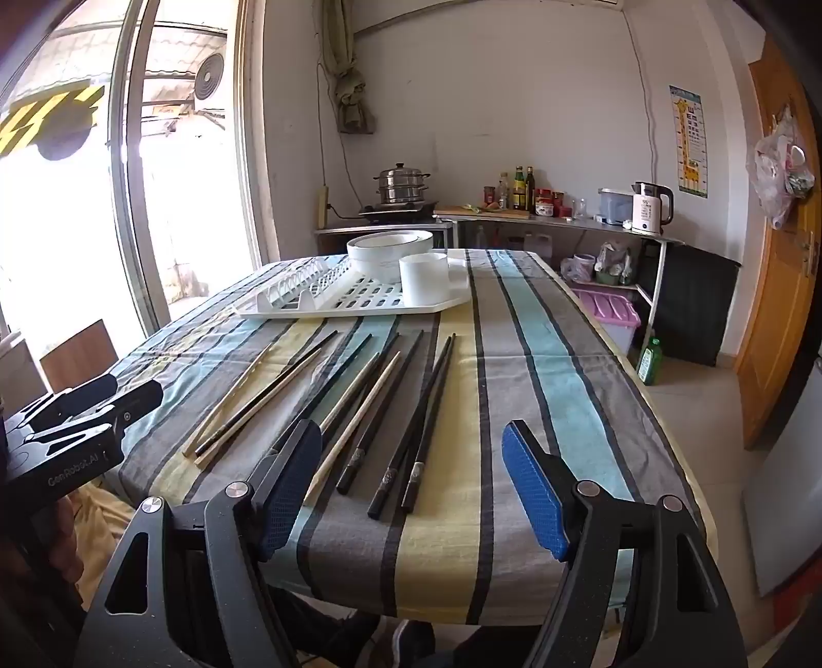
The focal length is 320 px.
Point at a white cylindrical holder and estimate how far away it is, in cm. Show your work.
Position in the image: (424, 274)
Edges: (401, 281), (448, 277)
Span in pixels = sqrt((448 - 401)^2 + (281 - 277)^2) = 47 px
Actual span ≈ 6.5 cm
Depth = focal length * actual span / span in pixels = 320 * 6.5 / 47 = 44.3 cm
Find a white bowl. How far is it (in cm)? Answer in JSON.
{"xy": [375, 256], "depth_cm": 49.6}
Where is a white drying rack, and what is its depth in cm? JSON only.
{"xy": [352, 291], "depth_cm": 53.1}
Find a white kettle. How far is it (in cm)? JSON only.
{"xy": [646, 221], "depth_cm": 101.0}
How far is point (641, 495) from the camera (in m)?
0.151
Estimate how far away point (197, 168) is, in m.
2.158
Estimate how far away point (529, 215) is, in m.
1.377
